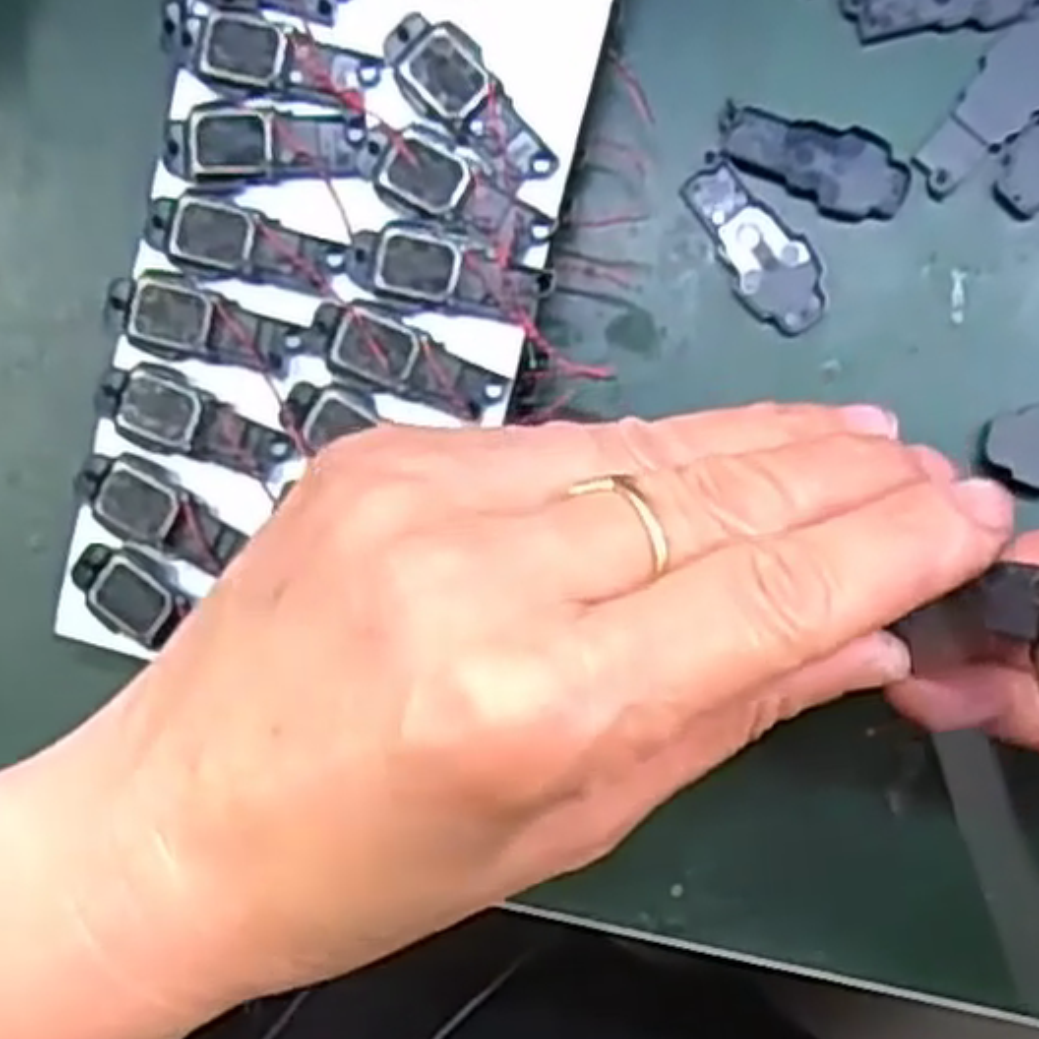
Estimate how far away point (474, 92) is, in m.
0.26
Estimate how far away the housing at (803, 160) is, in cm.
27.6
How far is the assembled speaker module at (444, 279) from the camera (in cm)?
26.9
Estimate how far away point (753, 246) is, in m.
0.28
